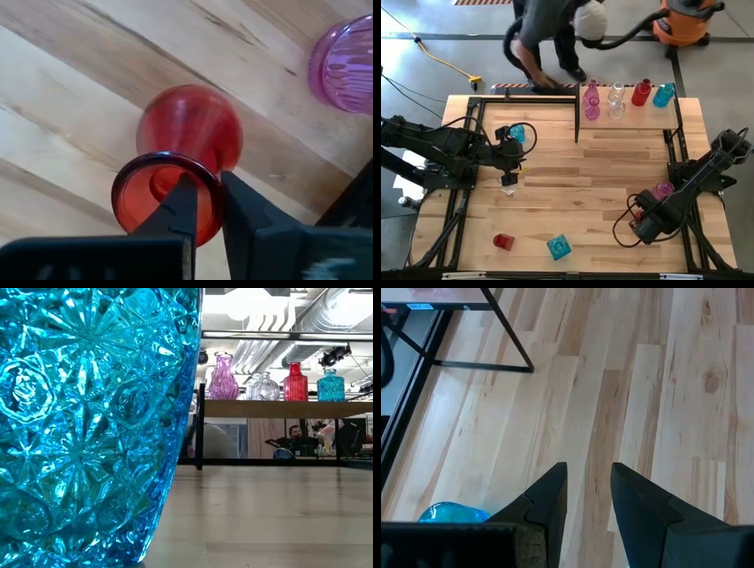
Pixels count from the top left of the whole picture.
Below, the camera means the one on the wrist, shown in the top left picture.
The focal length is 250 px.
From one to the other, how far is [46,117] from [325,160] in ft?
0.731

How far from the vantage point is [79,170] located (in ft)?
0.637

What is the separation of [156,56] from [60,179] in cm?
12.0

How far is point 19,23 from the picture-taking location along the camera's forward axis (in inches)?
6.29

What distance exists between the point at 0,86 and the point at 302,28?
21.4 centimetres

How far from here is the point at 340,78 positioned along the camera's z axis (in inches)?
6.45

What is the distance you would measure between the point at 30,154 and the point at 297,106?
0.681ft

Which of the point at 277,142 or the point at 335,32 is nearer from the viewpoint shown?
the point at 335,32

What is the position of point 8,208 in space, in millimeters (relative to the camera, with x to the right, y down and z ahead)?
(-143, 54, 198)

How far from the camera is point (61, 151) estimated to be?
0.188 metres

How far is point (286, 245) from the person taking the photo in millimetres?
49

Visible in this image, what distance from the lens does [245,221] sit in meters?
0.069

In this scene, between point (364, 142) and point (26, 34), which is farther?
point (364, 142)

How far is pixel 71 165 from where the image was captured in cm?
19.2

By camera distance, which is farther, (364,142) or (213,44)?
(364,142)

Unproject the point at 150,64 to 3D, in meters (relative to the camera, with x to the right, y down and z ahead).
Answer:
(-0.025, -0.053, 0.175)

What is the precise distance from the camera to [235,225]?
0.077m
